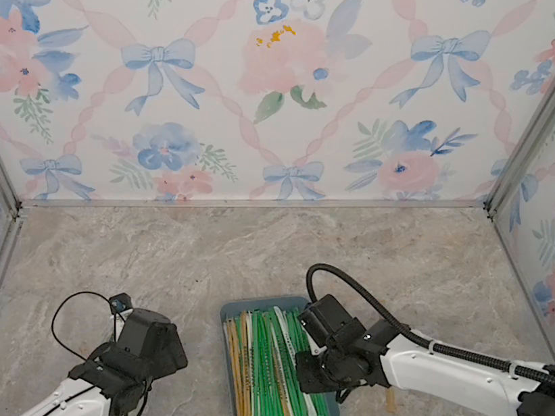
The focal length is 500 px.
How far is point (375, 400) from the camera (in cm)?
92.5
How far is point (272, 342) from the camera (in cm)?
98.1
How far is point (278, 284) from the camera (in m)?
1.090
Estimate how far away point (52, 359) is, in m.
0.977
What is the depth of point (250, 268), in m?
1.117
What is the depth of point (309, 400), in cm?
90.0
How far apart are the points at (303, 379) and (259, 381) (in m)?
0.140
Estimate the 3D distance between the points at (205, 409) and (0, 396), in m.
0.379
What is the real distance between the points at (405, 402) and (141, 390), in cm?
51.6
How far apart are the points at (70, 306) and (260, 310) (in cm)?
39.4
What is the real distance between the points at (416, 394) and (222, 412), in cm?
35.9
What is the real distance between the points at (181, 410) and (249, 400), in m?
0.124
